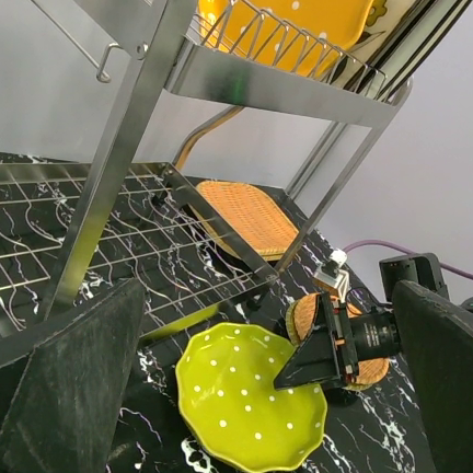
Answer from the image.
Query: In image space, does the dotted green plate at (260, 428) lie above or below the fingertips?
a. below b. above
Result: a
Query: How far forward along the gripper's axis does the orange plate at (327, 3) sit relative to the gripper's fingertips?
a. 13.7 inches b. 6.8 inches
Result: a
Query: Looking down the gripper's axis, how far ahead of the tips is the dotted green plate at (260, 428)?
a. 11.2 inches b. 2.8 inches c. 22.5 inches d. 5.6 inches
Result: b
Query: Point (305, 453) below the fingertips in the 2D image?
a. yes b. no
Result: a
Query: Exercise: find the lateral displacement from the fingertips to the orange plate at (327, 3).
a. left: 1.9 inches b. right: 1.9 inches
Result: b
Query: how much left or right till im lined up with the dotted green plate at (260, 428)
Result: left: 0.7 inches
